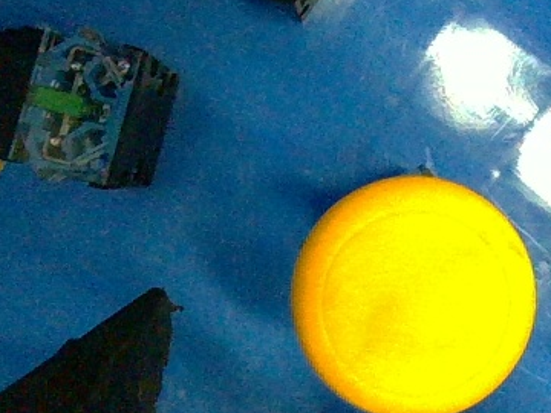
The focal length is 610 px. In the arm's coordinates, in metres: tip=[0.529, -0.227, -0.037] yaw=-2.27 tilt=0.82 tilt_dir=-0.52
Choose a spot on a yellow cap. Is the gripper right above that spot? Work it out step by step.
Yellow cap: pixel (412, 294)
Where the gripper would land: (418, 315)
Offset right in the picture ~ 0.000 m
Offset up in the picture ~ 0.003 m
Picture right, in the arm's axes = (cos(yaw), sin(yaw)) = (cos(-2.27), sin(-2.27)) = (-0.644, -0.765)
Picture up, in the arm's axes = (-sin(yaw), cos(yaw)) = (0.765, -0.644)
Move = offset right * picture right + offset up * picture up = 0.000 * (-0.644, -0.765) + 0.003 * (0.765, -0.644) = (0.002, -0.002) m
New position = tip + move = (0.529, -0.227) + (0.002, -0.002) = (0.531, -0.229) m
Length of the move = sqrt(0.002**2 + (-0.002)**2) = 0.003 m
Lined up (within 0.02 m)? 0.003 < 0.02, so yes
